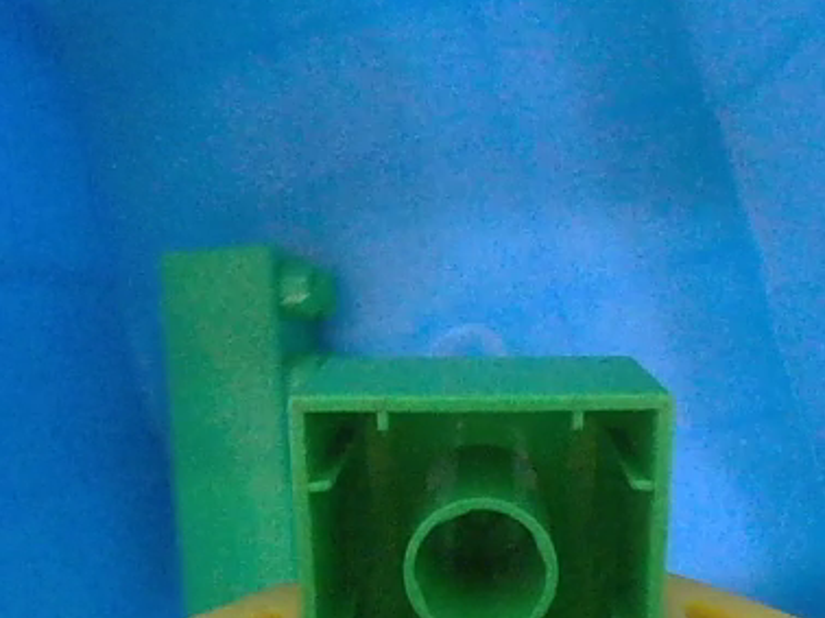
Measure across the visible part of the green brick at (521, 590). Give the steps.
Physical size ≈ 3.0 cm
Opposite edges: (302, 590), (660, 590)
Size in the image = 660 − 302 = 358 px
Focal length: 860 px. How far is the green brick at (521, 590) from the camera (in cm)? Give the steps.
Distance = focal length × physical size ÷ size in the image = 860 × 3.0 ÷ 358 = 7.2 cm
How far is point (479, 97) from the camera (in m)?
0.174
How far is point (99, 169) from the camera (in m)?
0.175
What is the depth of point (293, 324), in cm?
15.1
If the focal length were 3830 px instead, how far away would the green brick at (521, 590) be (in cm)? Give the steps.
Distance = focal length × physical size ÷ size in the image = 3830 × 3.0 ÷ 358 = 32.1 cm
